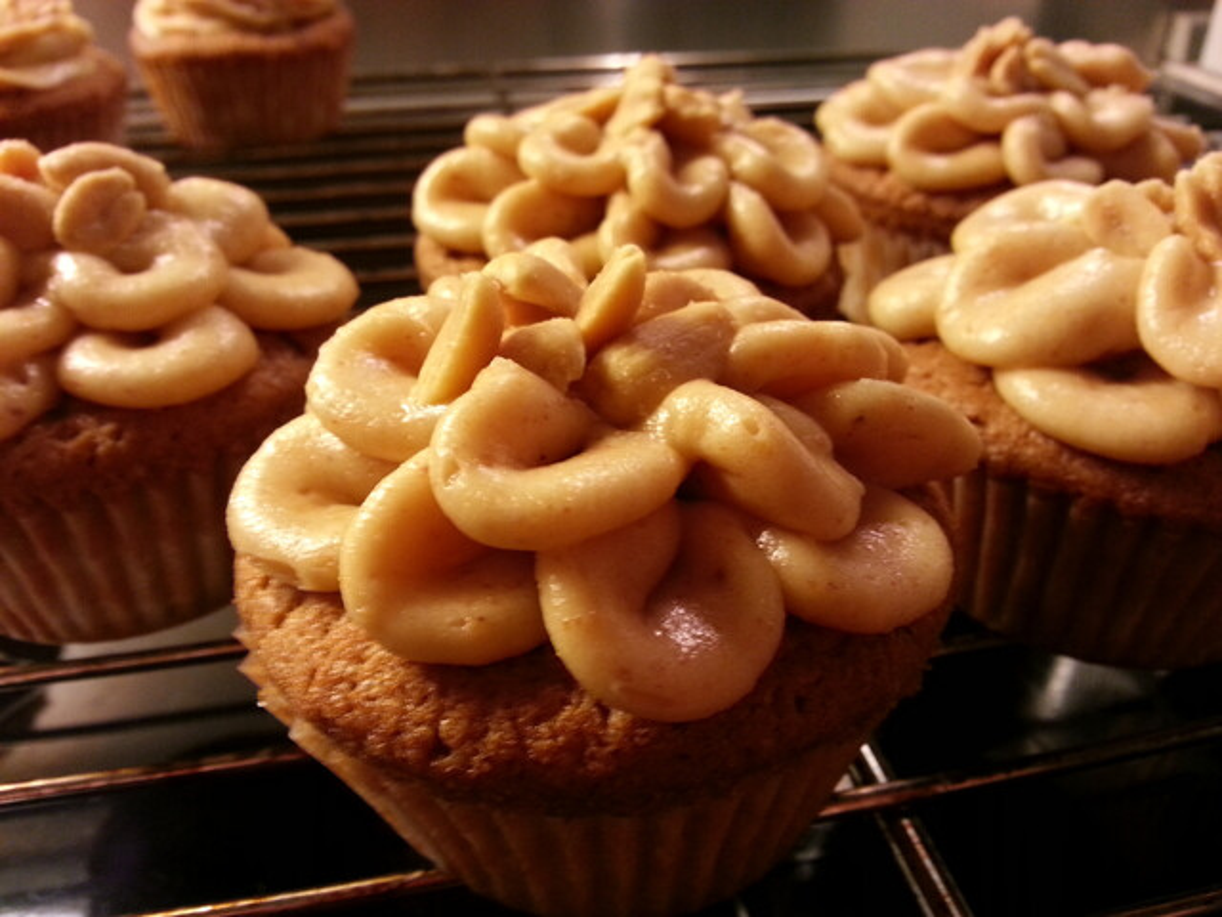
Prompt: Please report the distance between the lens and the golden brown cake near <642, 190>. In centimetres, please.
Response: 24.8 centimetres

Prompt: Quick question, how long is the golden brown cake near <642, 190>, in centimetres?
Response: 6.4 centimetres

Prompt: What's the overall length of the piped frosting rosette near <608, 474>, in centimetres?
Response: 7.2 centimetres

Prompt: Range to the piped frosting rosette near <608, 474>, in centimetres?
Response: 16.7 centimetres

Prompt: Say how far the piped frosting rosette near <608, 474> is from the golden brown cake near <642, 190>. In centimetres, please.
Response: 9.0 centimetres

